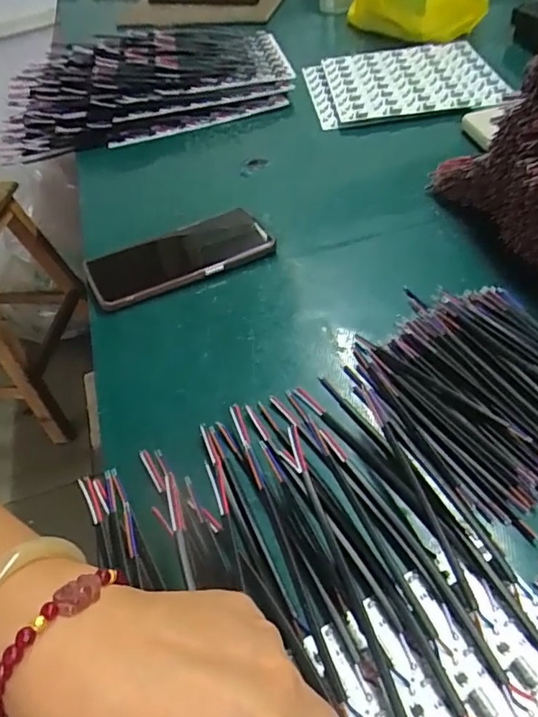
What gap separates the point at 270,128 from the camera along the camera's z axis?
2.238 ft

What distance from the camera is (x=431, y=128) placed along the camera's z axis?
0.631 metres

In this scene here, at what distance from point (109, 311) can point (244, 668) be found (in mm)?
323

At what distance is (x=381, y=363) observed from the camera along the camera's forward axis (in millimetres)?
369

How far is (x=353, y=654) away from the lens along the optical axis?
251 millimetres

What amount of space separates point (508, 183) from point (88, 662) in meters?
0.435

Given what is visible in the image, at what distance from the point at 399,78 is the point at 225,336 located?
18.71 inches

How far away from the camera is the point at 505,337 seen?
1.185 feet

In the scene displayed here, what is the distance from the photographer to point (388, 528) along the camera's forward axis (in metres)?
0.291

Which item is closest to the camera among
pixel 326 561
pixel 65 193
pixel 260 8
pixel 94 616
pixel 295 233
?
pixel 94 616

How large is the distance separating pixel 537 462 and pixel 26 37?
1.386 m

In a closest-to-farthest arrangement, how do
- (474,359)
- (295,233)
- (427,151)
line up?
(474,359), (427,151), (295,233)

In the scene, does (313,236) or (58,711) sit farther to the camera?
(313,236)

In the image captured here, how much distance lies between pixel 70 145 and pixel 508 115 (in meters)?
0.514

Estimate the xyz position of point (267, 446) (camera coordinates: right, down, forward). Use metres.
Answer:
(-0.001, 0.056, 0.333)

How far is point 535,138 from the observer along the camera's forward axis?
0.398 metres

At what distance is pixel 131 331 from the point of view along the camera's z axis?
0.421 m

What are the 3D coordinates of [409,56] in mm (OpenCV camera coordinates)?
(187, -401, 708)

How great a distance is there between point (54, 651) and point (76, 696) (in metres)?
0.016

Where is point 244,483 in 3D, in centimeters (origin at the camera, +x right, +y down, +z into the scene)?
(-1.5, 7.7, 31.8)

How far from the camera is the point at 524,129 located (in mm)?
394

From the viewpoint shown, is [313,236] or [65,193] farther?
[65,193]

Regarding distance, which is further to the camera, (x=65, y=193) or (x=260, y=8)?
(x=65, y=193)
